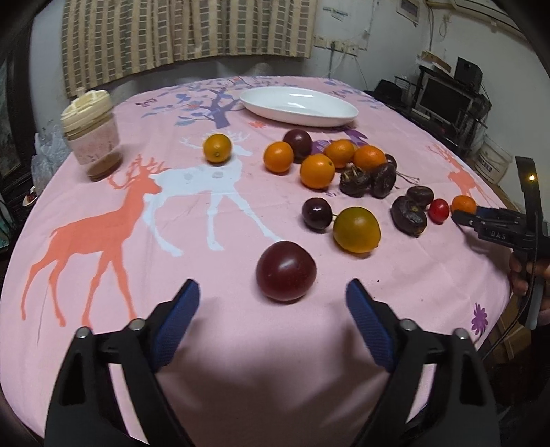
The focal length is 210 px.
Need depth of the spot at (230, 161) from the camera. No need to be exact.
25 centimetres
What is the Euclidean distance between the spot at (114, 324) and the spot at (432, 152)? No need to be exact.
58 centimetres
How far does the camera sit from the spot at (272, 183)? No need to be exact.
23 centimetres
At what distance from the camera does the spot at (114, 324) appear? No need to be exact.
11 centimetres
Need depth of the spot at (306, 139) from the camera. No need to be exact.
25 centimetres
